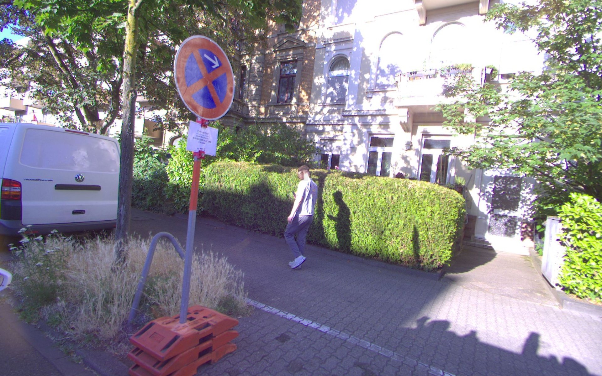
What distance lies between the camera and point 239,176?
25.8 feet

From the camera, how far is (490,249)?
1016cm

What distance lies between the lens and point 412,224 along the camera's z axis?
5770mm

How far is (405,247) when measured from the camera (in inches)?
234

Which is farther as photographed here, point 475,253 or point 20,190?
point 475,253

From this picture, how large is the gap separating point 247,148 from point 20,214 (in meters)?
6.63

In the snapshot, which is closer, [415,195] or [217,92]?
[217,92]

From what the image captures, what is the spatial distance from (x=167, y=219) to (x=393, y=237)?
670cm

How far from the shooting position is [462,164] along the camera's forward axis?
431 inches

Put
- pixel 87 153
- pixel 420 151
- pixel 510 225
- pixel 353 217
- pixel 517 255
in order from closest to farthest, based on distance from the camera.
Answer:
pixel 87 153 → pixel 353 217 → pixel 517 255 → pixel 510 225 → pixel 420 151

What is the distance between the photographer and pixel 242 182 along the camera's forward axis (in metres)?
7.91

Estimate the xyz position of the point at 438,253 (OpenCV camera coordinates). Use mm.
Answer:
(2514, 1020, 5709)

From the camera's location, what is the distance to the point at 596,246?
4.73 metres

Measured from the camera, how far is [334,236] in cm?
669

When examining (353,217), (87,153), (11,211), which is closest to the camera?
(11,211)

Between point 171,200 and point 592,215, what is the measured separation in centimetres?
1073

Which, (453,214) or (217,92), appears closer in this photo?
(217,92)

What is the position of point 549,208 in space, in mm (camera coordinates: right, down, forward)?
(6726, 320, 8417)

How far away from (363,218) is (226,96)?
426cm

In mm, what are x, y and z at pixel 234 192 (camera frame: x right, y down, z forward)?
(-1773, -109, 8017)

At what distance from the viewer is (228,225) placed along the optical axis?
27.9 ft

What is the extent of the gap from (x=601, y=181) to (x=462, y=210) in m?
2.70

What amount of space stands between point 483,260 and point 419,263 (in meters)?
3.62
